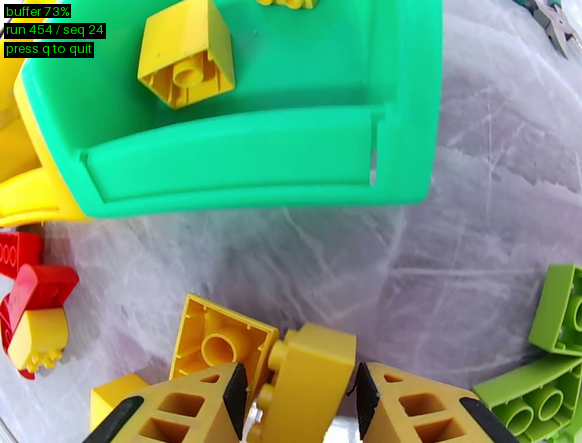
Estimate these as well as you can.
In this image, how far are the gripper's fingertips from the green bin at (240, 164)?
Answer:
Right now, the green bin at (240, 164) is 0.07 m from the gripper tips.
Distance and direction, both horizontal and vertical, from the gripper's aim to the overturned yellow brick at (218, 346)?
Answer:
Aligning the claw with the overturned yellow brick at (218, 346) in the tool frame takes 0.03 m to the left and 0.00 m up.
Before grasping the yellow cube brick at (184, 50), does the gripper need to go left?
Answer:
Yes
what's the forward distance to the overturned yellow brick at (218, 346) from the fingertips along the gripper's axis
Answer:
To be level with the overturned yellow brick at (218, 346), the gripper must still advance 0.01 m.
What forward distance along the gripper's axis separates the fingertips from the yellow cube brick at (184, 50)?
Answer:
The approach depth from the fingertips to the yellow cube brick at (184, 50) is about 0.05 m.
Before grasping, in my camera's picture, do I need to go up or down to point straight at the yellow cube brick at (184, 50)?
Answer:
As shown by the wrist cam, the gripper reaches the yellow cube brick at (184, 50) in aim by moving up.
